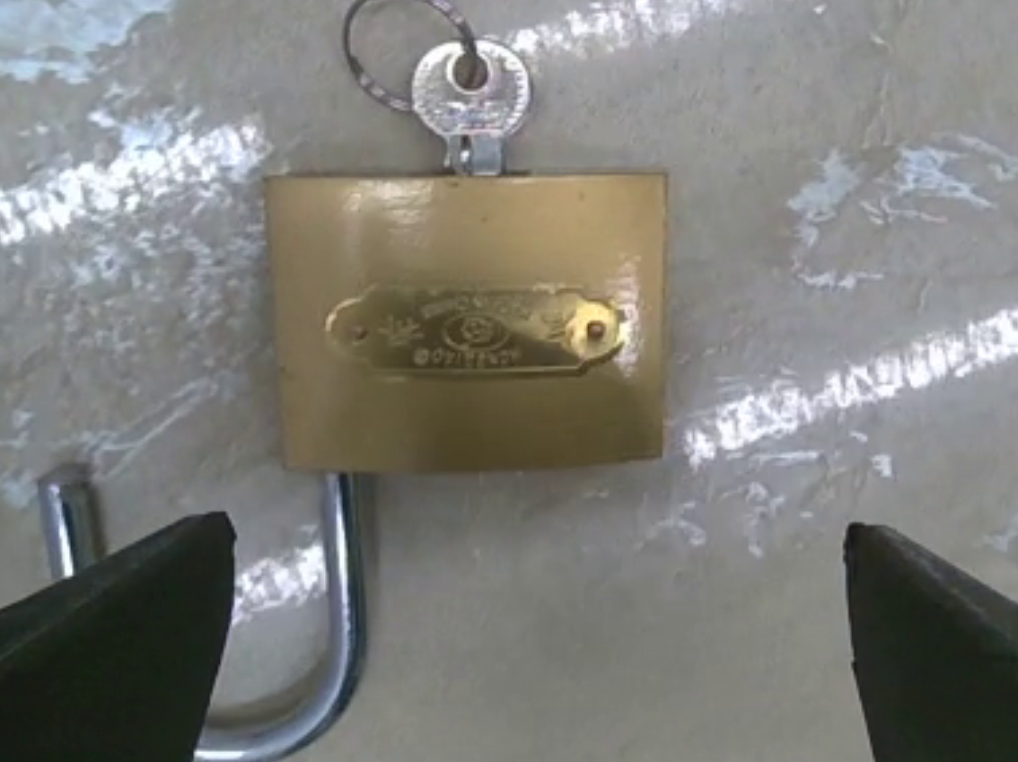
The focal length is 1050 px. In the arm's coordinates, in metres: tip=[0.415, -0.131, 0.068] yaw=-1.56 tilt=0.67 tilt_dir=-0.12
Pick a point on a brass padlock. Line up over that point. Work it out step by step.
Brass padlock: at (472, 310)
Where the gripper would land: (522, 479)
Error right in the image ~ -0.008 m
Error up in the image ~ 0.030 m
Image right, in the arm's axes = (cos(yaw), sin(yaw)) = (cos(-1.56), sin(-1.56)) = (0.011, -1.000)
Image up, in the arm's axes = (-sin(yaw), cos(yaw)) = (1.000, 0.011)
Move = error right * image right + error up * image up = -0.008 * (0.011, -1.000) + 0.030 * (1.000, 0.011) = (0.030, 0.008) m
Target = tip + move = (0.415, -0.131) + (0.030, 0.008) = (0.445, -0.123) m
Length of the move = sqrt(0.030**2 + 0.008**2) = 0.031 m
Already lined up (within 0.02 m)? 0.031 >= 0.02, so no
